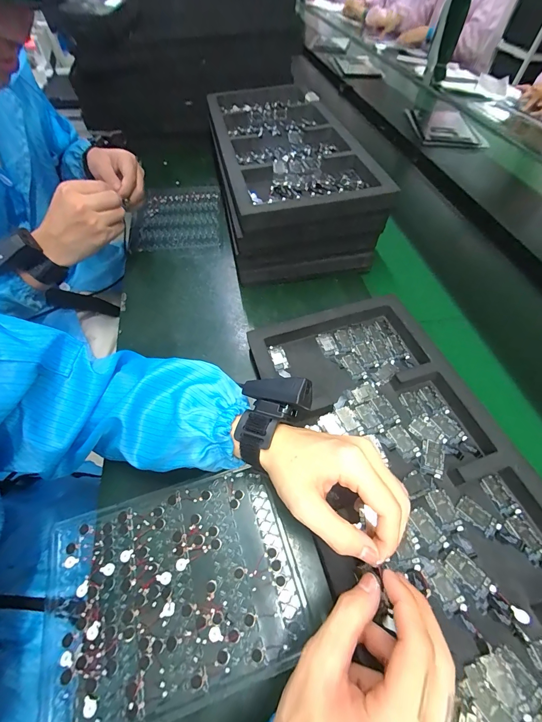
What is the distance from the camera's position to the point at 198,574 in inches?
11.18

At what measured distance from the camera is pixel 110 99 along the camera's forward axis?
26.80 inches

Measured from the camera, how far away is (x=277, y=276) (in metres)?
0.495

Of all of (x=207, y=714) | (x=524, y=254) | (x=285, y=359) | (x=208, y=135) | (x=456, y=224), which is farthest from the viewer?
(x=208, y=135)

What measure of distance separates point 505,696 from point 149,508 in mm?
327

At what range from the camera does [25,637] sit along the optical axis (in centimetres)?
31.0

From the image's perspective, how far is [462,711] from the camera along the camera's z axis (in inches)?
8.73

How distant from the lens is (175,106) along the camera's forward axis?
71.6 cm

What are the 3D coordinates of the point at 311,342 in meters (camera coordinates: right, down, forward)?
(0.055, -0.025, 0.421)

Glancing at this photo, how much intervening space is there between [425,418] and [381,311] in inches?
6.26

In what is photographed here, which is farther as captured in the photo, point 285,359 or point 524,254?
point 524,254

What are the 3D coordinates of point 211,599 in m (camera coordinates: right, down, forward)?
(-0.053, 0.214, 0.273)

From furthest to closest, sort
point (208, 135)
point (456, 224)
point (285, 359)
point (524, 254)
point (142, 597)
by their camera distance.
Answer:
point (208, 135), point (456, 224), point (524, 254), point (285, 359), point (142, 597)

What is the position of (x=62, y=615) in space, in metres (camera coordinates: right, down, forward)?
(-0.185, 0.226, 0.270)

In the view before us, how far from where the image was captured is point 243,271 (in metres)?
0.473

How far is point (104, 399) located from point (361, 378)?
29.4 centimetres

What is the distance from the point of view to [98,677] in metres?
0.246

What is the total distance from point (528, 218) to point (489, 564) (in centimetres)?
98.2

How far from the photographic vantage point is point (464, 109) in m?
1.048

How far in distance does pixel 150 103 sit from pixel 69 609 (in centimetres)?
93.2

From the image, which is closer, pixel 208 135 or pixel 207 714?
pixel 207 714

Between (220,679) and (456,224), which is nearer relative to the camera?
(220,679)

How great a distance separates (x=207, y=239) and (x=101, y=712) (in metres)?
0.605
